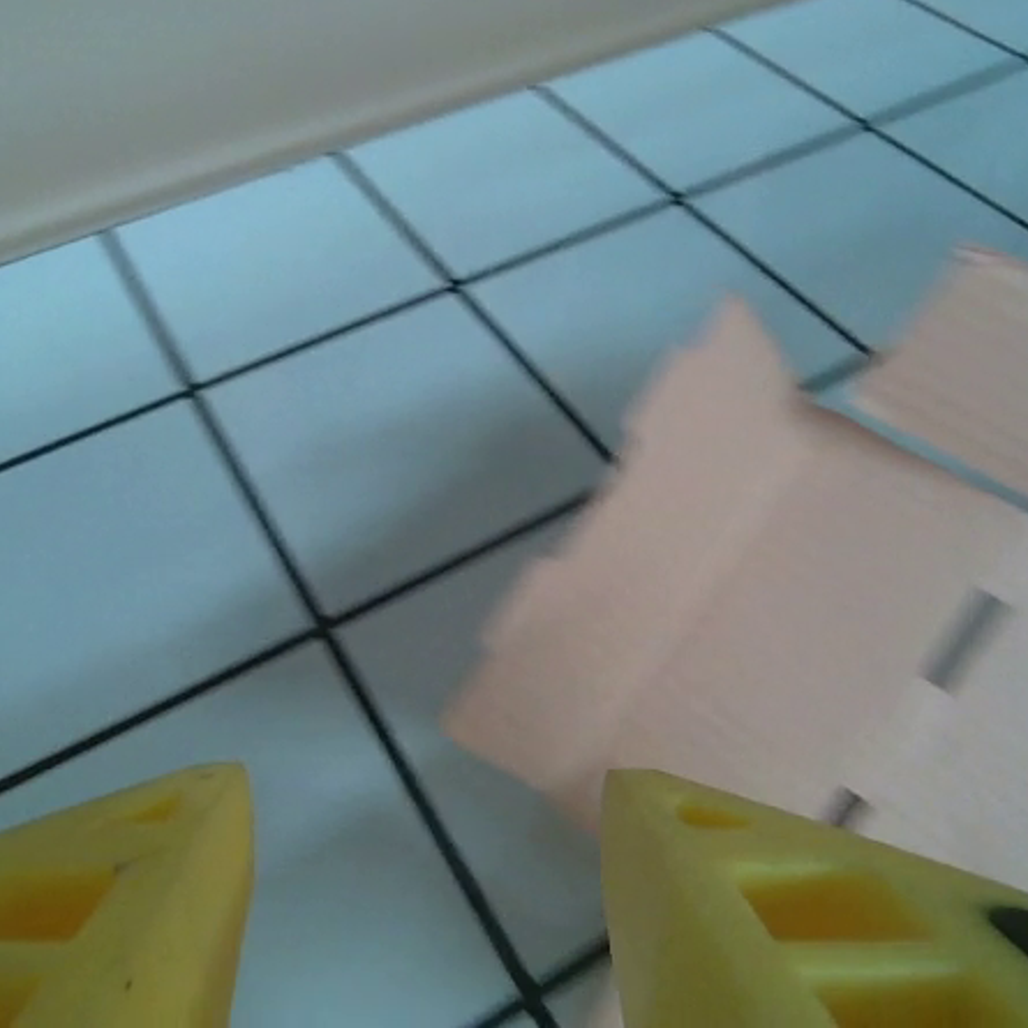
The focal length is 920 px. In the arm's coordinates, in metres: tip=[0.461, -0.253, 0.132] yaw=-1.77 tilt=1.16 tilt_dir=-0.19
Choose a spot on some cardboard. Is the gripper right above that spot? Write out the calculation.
Cardboard: pixel (735, 624)
Going straight down, the gripper lands at: (432, 1025)
Offset right in the picture ≈ 0.060 m
Offset up in the picture ≈ 0.058 m
Picture right, in the arm's axes = (cos(yaw), sin(yaw)) = (cos(-1.77), sin(-1.77)) = (-0.198, -0.980)
Picture up, in the arm's axes = (-sin(yaw), cos(yaw)) = (0.980, -0.198)
Move = offset right × picture right + offset up × picture up = 0.060 × (-0.198, -0.980) + 0.058 × (0.980, -0.198) = (0.045, -0.070) m
Goal = tip + move = (0.461, -0.253) + (0.045, -0.070) = (0.506, -0.323) m
Distance to move = √(0.045² + (-0.070)²) = 0.083 m
Lined up (within 0.02 m)? 0.083 ≥ 0.02, so no
